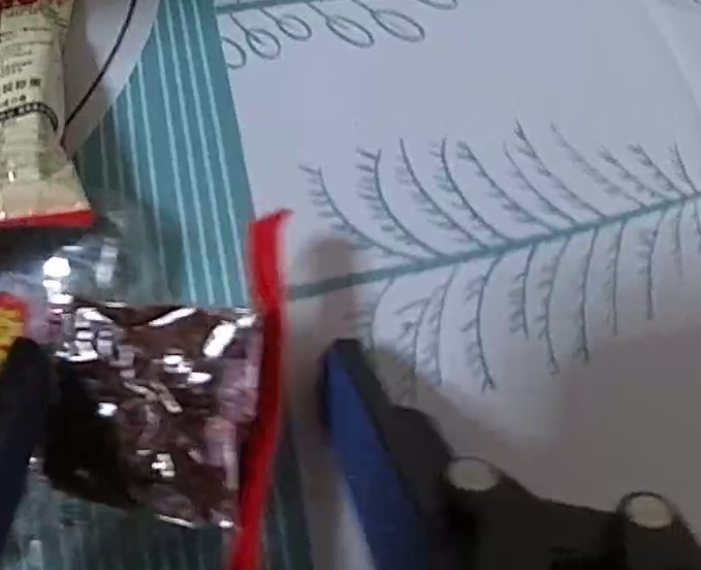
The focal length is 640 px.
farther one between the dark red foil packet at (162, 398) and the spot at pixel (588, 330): the spot at pixel (588, 330)
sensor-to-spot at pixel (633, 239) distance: 0.158 meters
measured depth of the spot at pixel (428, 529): 0.080 meters
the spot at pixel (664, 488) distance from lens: 0.141 meters
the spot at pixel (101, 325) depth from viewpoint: 0.108 meters
